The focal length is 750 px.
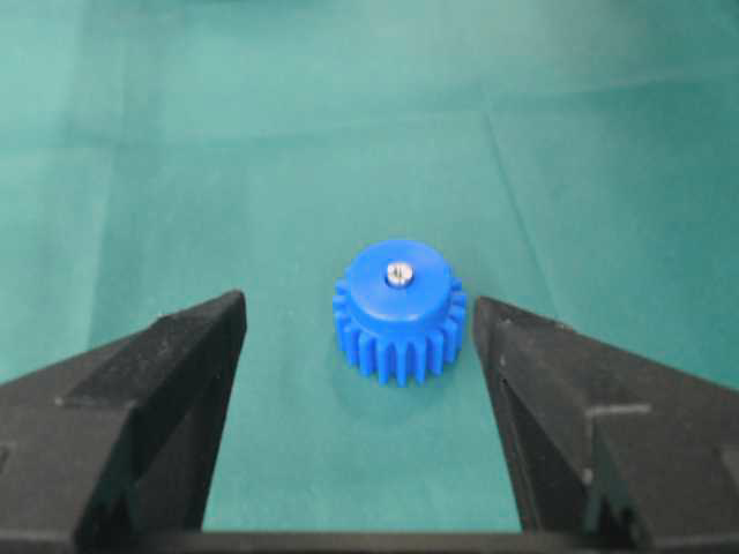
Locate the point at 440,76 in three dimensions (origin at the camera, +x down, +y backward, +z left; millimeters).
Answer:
(-144, -511, -51)

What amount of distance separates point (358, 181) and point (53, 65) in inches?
9.93

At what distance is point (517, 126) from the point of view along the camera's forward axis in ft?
1.568

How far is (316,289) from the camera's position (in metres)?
0.403

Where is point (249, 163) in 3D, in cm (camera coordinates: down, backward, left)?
(-7.7, -46.5, 7.1)

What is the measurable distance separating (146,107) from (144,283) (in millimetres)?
153

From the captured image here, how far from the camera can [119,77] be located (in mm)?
523

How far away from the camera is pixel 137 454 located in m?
0.100

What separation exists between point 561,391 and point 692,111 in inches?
17.09

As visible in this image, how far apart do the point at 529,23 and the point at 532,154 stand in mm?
139

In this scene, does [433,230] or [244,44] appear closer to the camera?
[433,230]

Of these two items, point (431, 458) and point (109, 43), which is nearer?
point (431, 458)

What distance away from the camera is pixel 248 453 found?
34.5 centimetres

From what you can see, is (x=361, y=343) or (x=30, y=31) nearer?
(x=361, y=343)

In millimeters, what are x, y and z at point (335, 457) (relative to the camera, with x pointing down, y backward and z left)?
(77, -342, 13)

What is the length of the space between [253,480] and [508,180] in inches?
9.12

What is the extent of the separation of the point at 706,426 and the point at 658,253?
1.120 feet

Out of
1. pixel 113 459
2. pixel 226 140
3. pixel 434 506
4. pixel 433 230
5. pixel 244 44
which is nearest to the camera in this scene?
pixel 113 459

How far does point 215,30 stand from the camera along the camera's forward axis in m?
0.555

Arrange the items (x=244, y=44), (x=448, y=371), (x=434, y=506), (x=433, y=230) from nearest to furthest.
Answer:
1. (x=434, y=506)
2. (x=448, y=371)
3. (x=433, y=230)
4. (x=244, y=44)

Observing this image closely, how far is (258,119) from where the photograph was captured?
491mm

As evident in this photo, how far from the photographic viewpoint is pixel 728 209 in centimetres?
42.7

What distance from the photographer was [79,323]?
394 millimetres
